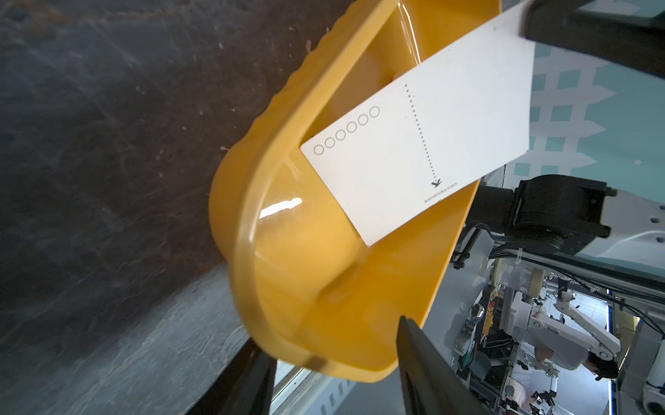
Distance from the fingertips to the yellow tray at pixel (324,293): 2.9 in.
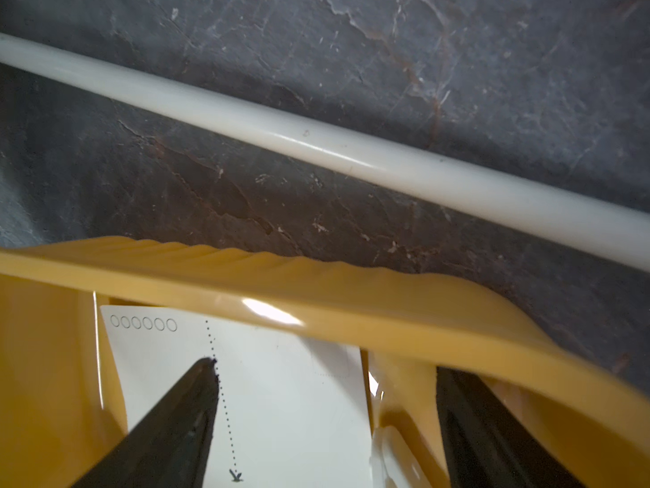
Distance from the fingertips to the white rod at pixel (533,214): 3.0 in.
